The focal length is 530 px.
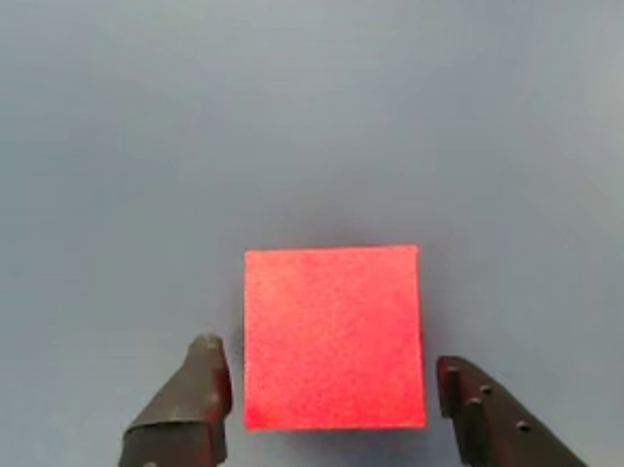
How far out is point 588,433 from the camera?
0.486 feet

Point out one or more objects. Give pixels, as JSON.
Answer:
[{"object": "cube", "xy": [335, 335]}]

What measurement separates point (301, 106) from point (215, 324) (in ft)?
0.236

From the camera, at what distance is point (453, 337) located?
6.08 inches

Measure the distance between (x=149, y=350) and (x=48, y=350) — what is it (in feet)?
0.101

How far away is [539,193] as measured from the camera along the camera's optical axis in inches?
6.05

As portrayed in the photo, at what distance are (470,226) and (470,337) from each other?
0.033 meters

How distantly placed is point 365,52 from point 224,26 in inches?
1.80

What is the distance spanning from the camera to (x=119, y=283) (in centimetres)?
16.6

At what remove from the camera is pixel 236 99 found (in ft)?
0.545

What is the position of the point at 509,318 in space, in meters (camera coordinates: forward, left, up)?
(0.153, -0.059, -0.025)

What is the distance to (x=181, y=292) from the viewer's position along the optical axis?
164 millimetres

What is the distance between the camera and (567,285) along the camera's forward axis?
15.2cm

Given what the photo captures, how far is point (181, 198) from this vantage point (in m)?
0.166

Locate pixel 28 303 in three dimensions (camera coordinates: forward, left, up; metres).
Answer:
(0.168, 0.086, -0.021)
